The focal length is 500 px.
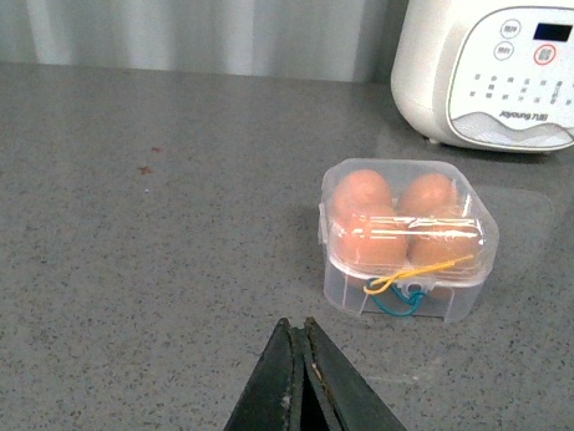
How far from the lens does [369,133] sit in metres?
0.586

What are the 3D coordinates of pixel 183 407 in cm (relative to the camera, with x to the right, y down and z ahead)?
(-5.1, 9.4, 23.7)

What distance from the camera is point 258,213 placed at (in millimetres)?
405

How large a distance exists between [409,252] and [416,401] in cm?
8.2

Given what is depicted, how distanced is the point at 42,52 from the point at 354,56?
0.461 m

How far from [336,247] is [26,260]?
0.675 feet

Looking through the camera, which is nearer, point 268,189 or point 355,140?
point 268,189

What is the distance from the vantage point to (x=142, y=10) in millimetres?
698

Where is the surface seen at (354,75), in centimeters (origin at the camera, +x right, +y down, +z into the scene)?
(9.9, -20.9, 76.1)

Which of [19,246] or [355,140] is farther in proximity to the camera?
[355,140]

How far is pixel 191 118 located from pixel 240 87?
151mm

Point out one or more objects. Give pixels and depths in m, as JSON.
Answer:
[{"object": "box", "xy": [407, 241], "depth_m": 0.292}]

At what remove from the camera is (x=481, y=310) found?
32.8cm

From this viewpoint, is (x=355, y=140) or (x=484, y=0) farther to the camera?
(x=355, y=140)

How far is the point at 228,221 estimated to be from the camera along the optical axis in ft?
1.282

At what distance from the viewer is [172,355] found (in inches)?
10.40

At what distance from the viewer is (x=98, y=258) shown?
33.1 cm

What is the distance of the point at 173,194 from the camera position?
41.8 centimetres
